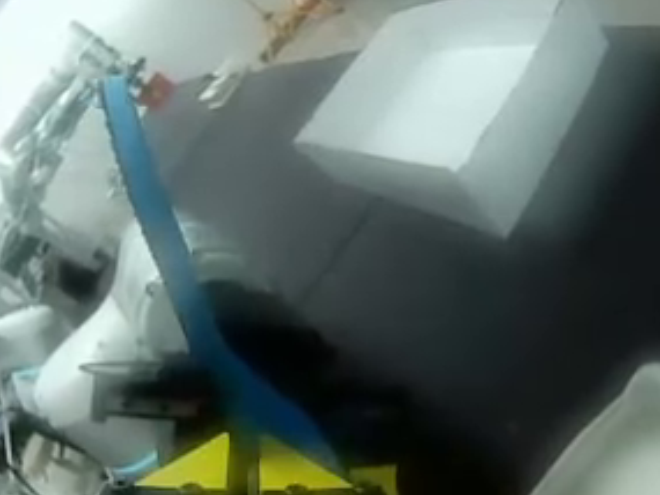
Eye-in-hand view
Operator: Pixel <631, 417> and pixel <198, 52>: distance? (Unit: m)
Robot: Around 4.75 metres.
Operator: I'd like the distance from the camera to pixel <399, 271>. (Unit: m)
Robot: Around 0.56 metres.
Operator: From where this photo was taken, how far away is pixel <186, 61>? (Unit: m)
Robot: Around 4.29 metres.
